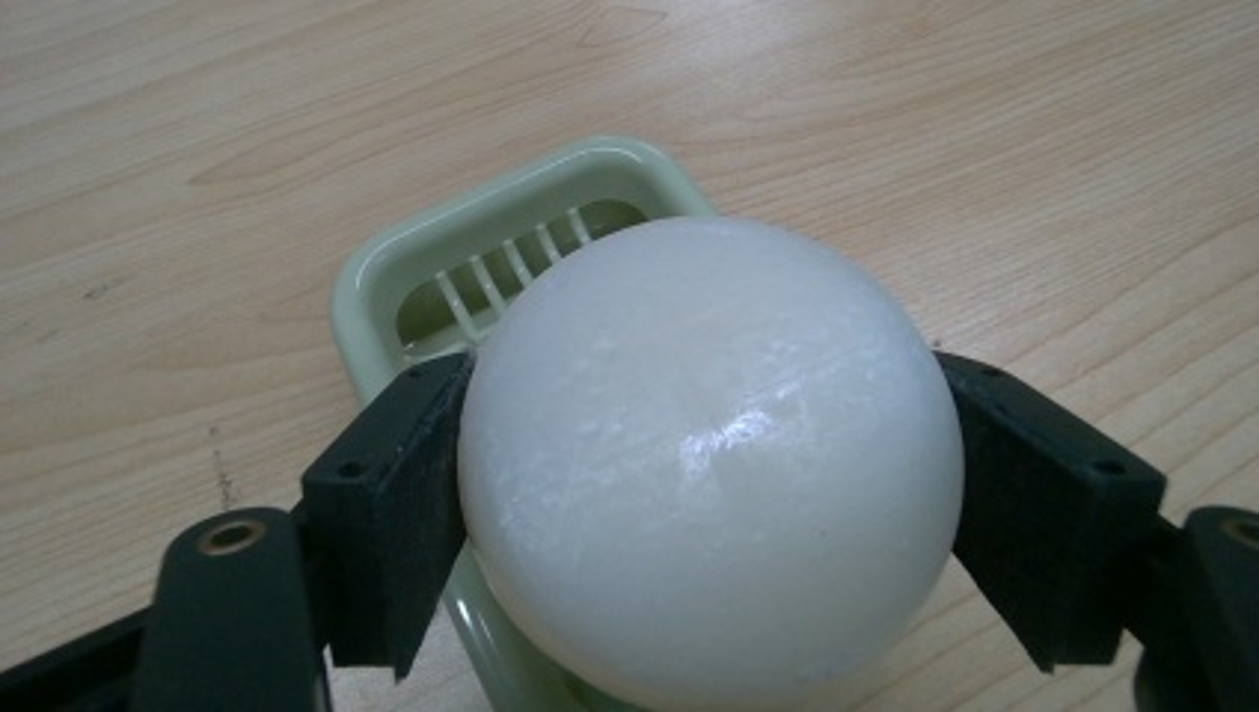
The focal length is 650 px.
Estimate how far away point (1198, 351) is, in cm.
16.0
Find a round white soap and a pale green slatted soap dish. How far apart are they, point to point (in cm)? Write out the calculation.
Round white soap: pixel (711, 440), depth ≈ 6.8 cm
Pale green slatted soap dish: pixel (432, 283), depth ≈ 14.8 cm
Gap across the image ≈ 6.0 cm
Depth gap = 14.8 - 6.8 = 8.0 cm
Total distance = sqrt(gap across the image^2 + depth gap^2) = sqrt(6.0^2 + 8.0^2) = 10.0 cm
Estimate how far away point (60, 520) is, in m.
0.149
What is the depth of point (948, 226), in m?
0.177
